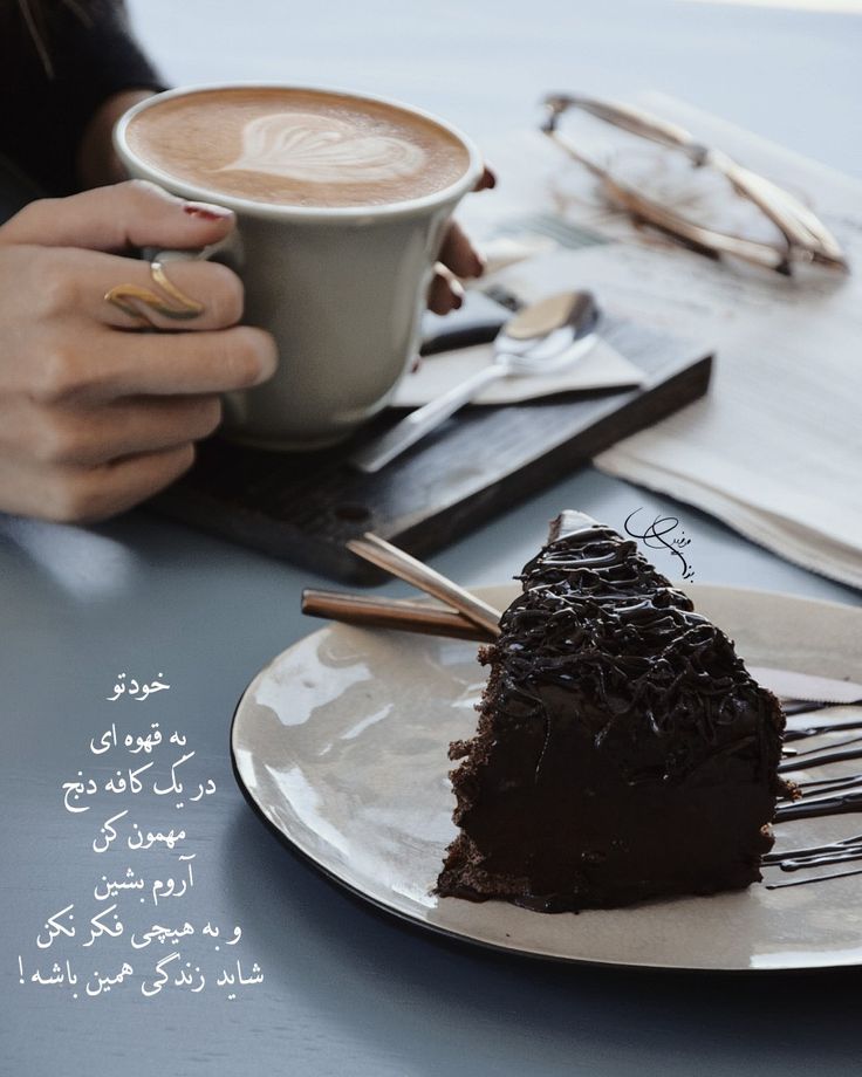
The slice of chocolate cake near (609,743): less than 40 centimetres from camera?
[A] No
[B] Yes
[A]
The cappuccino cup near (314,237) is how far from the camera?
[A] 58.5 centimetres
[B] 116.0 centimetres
[A]
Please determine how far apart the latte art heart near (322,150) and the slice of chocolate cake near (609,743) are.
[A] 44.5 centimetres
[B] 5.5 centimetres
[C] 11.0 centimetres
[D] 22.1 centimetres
[D]
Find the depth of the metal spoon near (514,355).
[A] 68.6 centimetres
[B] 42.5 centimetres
[A]
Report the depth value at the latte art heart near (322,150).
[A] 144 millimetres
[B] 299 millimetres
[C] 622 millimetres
[C]
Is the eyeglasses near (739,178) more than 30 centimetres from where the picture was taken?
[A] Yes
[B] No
[A]
